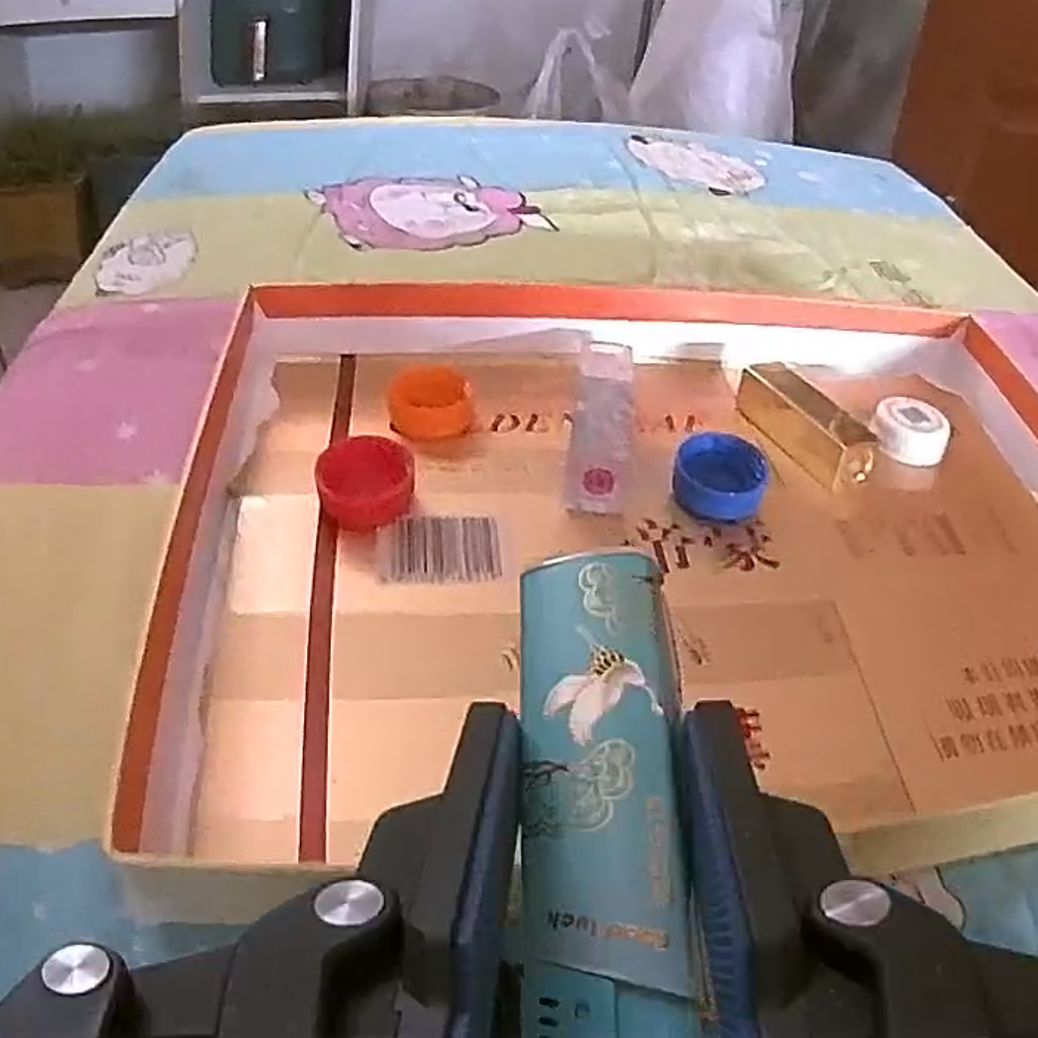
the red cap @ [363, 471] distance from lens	26.9 centimetres
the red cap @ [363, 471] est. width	3.0 centimetres
